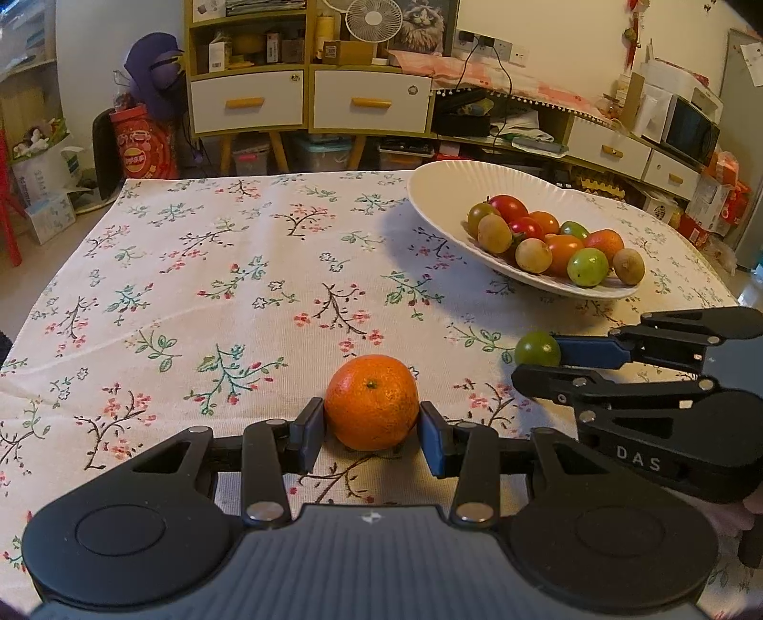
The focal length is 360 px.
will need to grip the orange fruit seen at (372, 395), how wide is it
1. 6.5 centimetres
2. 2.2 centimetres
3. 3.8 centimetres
3.
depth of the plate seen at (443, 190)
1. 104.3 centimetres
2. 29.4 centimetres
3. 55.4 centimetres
2.
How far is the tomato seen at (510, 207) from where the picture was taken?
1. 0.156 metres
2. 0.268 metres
2.
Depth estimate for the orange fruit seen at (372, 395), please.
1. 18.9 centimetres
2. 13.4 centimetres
2.
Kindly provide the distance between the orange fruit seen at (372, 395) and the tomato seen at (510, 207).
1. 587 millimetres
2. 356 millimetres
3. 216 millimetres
3.
